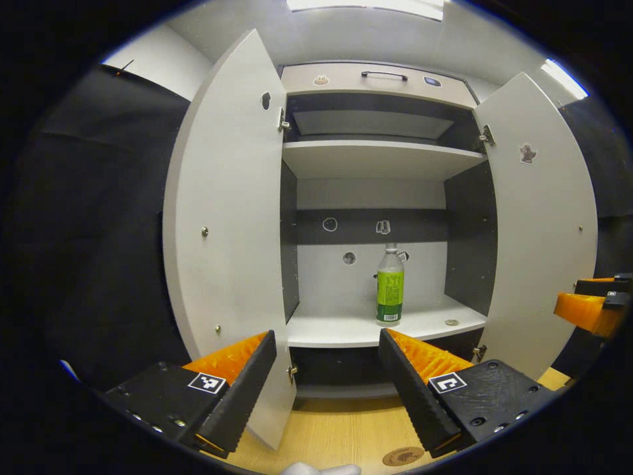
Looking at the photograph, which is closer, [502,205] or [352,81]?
[502,205]

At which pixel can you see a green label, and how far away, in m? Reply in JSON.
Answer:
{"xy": [390, 287], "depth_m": 0.413}

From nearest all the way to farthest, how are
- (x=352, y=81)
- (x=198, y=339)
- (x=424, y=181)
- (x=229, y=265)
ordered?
(x=198, y=339), (x=229, y=265), (x=352, y=81), (x=424, y=181)

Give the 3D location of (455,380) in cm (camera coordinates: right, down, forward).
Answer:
(6.2, 7.4, 5.8)

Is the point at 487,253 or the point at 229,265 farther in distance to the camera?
the point at 487,253

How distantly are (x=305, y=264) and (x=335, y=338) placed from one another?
0.937 feet

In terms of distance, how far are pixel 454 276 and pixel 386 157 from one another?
17.27 inches

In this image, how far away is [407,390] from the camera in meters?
0.076

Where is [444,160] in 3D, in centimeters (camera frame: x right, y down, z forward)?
(29.8, -20.9, 40.2)

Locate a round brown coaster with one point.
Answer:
(403, 456)

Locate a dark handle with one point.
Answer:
[382, 75]

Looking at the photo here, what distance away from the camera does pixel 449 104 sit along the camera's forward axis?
0.324m

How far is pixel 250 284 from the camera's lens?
23.5 cm

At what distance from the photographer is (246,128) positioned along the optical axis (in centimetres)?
21.2

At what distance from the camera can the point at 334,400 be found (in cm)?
34.6

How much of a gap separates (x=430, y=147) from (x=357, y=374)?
2.149ft

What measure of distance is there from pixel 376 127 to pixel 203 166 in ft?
1.843

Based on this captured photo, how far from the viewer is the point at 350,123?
51.3 cm

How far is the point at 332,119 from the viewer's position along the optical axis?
1.626 ft

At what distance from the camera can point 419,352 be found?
0.331 feet
